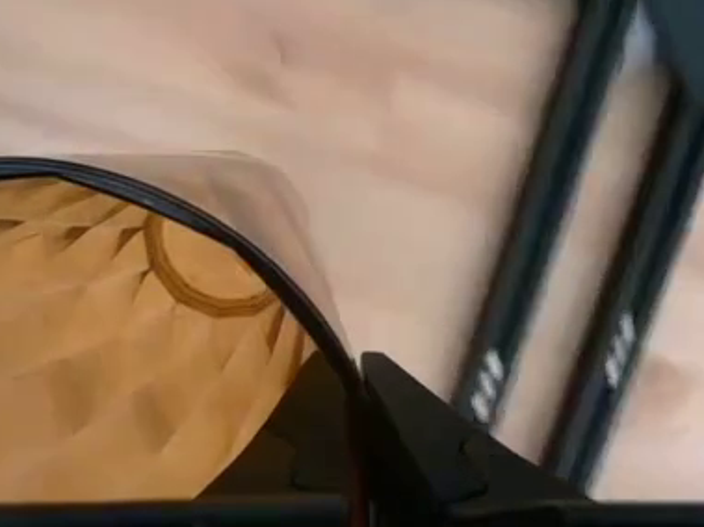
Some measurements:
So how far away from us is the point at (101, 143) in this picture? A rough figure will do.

11 inches

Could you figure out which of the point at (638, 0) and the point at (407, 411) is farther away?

The point at (638, 0)

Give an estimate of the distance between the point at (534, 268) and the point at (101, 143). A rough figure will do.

8 inches

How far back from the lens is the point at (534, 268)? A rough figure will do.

11 inches

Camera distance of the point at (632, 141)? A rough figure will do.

12 inches

